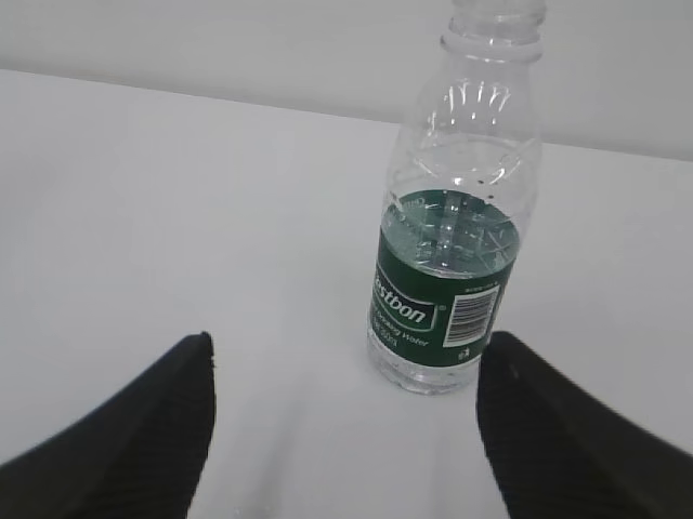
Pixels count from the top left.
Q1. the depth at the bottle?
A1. 192 millimetres

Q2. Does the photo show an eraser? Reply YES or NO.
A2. NO

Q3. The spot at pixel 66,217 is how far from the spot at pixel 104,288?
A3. 81 millimetres

